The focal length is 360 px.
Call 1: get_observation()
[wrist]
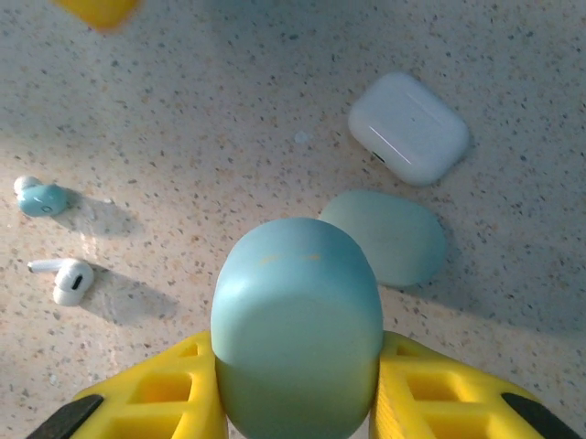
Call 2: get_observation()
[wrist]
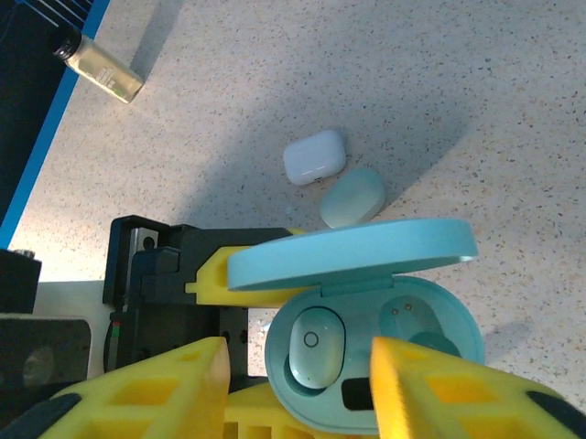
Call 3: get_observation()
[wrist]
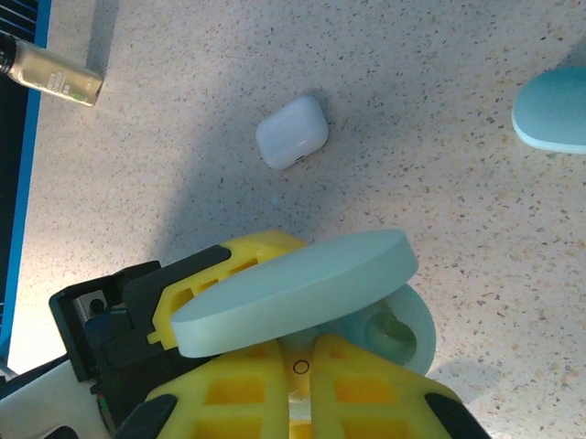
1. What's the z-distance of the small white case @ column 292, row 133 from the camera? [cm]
27.5 cm
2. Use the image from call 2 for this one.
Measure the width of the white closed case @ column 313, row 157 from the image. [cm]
5.9 cm
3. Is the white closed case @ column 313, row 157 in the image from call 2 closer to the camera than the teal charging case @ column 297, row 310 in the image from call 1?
No
